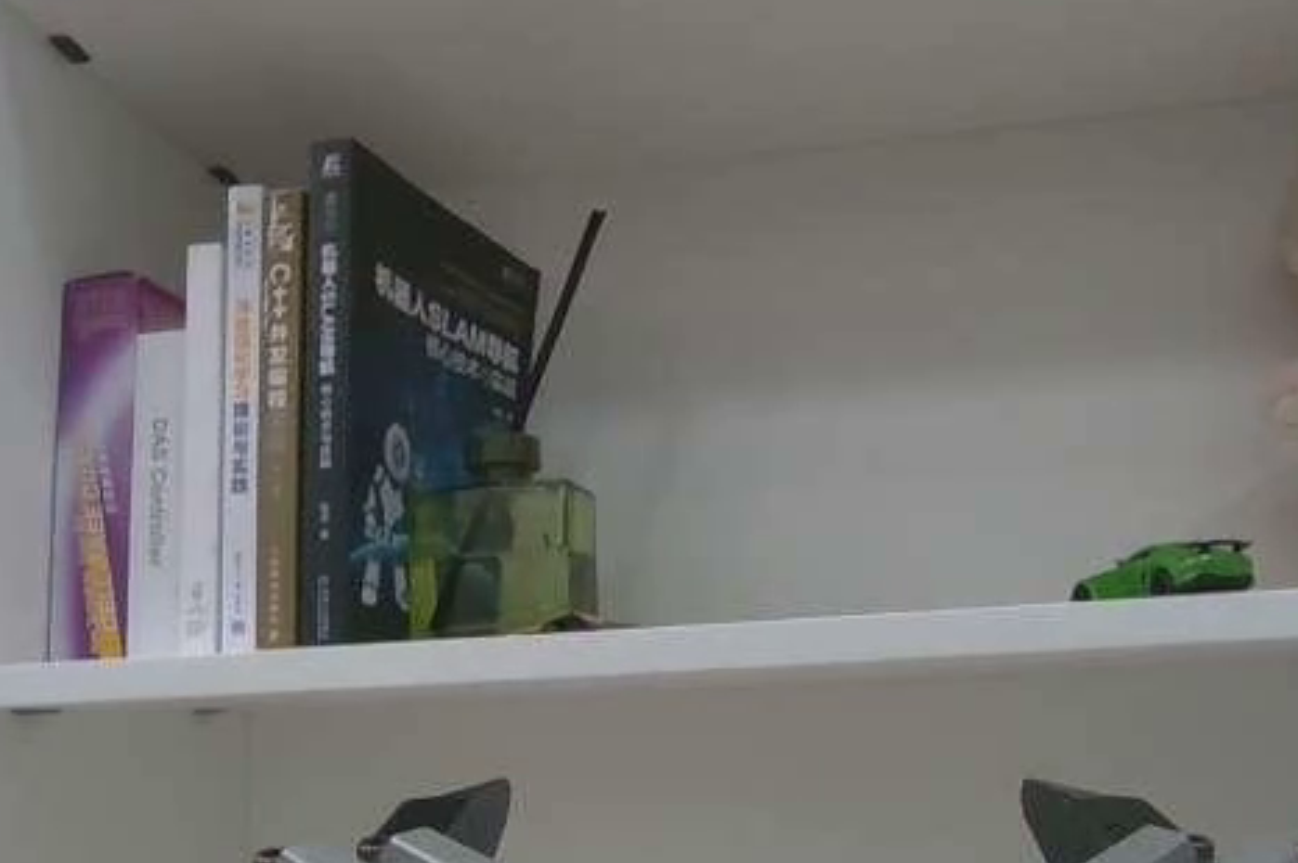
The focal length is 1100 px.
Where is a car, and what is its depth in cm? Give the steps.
Location: (1165, 566)
Opposite edges: (1094, 574), (1255, 563)
Apparent size = √((1255 − 1094)² + (574 − 563)²) = 161 px
Physical size ≈ 6.4 cm
Distance = focal length × physical size / apparent size = 1100 × 6.4 / 161 = 43.7 cm
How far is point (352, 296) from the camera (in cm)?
53.3
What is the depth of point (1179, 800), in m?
0.612
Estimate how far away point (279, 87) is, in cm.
61.4
